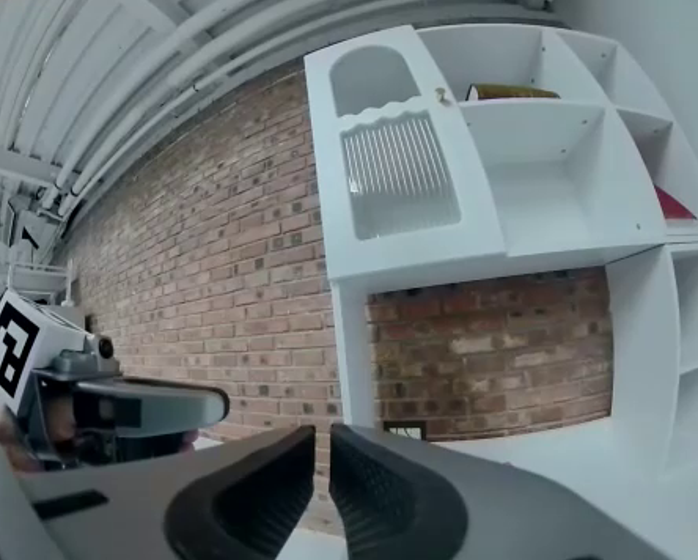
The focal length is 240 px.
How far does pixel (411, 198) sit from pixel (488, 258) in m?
0.164 m or so.
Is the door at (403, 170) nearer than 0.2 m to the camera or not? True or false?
False
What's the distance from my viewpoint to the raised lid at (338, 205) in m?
I'd need a view that shows the raised lid, and this one doesn't.
